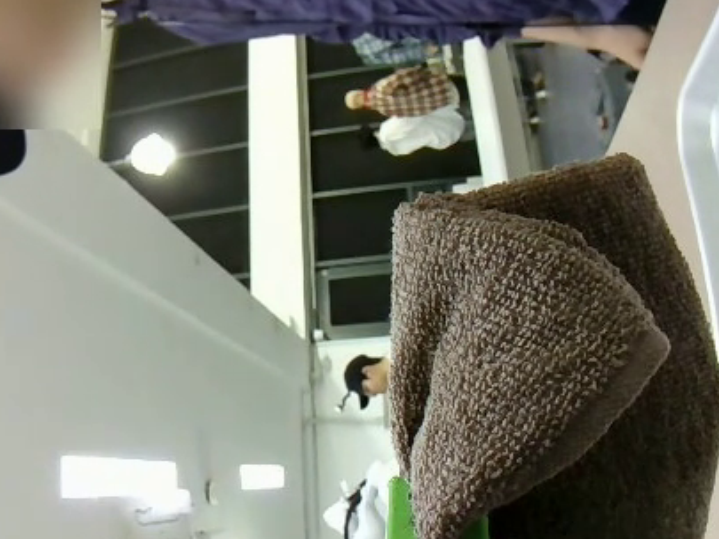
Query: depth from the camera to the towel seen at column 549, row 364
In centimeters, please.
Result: 10.7 cm
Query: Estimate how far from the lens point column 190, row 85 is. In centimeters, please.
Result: 741.6 cm
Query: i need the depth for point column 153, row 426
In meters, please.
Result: 3.148 m
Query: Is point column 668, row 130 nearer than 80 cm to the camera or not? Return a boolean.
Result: true
